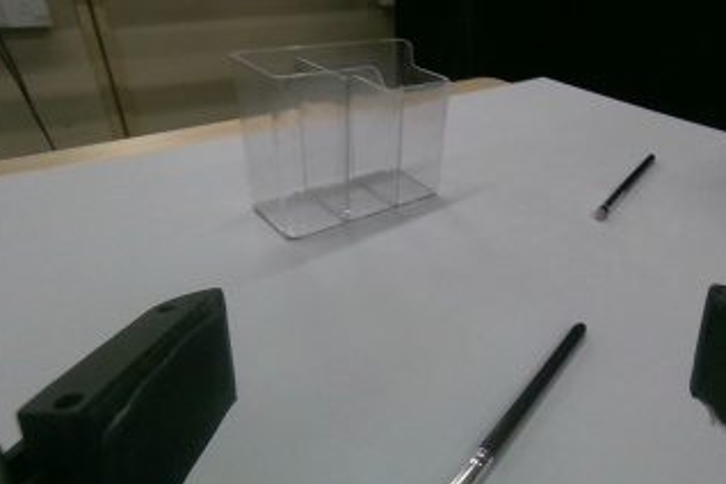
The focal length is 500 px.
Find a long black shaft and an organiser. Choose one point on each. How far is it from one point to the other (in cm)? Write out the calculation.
Long black shaft: at (512, 418), depth ≈ 20.8 cm
Organiser: at (341, 101), depth ≈ 28.3 cm
Offset across the image ≈ 18.0 cm
Depth offset = 28.3 - 20.8 = 7.5 cm
Distance = √(offset across the image² + depth offset²) = √(18.0² + 7.5²) = 19.5 cm
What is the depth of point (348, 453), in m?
0.193
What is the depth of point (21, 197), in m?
0.336
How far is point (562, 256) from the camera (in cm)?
31.9
